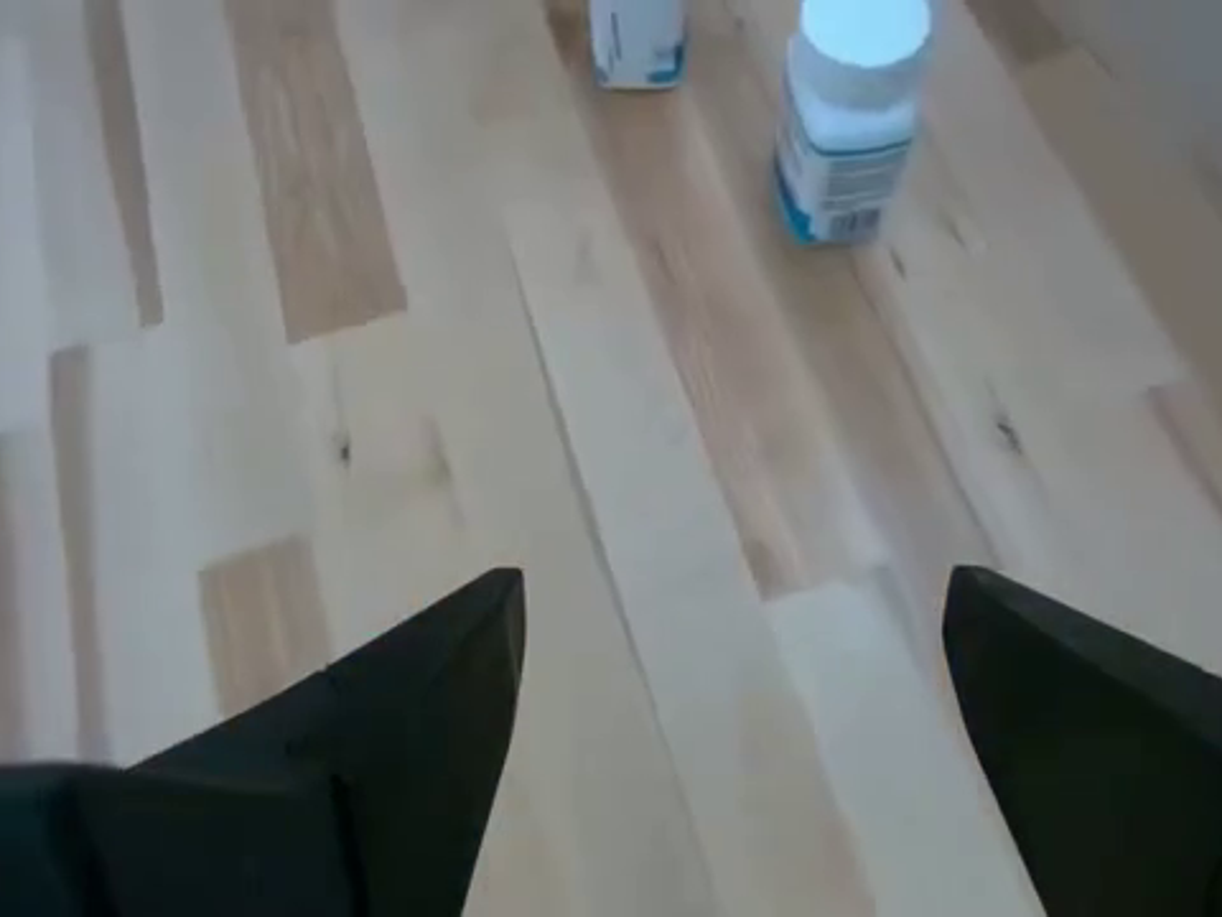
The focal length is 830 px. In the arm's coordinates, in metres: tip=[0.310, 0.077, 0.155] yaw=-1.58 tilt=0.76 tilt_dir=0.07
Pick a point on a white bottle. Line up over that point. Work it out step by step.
White bottle: pixel (864, 90)
Where the gripper would land: (740, 728)
Error right in the image ≈ 0.042 m
Error up in the image ≈ 0.175 m
Image right, in the arm's axes = (cos(yaw), sin(yaw)) = (cos(-1.58), sin(-1.58)) = (-0.009, -1.000)
Image up, in the arm's axes = (-sin(yaw), cos(yaw)) = (1.000, -0.009)
Move = error right * image right + error up * image up = 0.042 * (-0.009, -1.000) + 0.175 * (1.000, -0.009) = (0.175, -0.044) m
New position = tip + move = (0.310, 0.077) + (0.175, -0.044) = (0.485, 0.033) m
Length of the move = sqrt(0.175^2 + (-0.044)^2) = 0.180 m
Lined up before the move (within 0.02 m)? 0.180 >= 0.02, so no
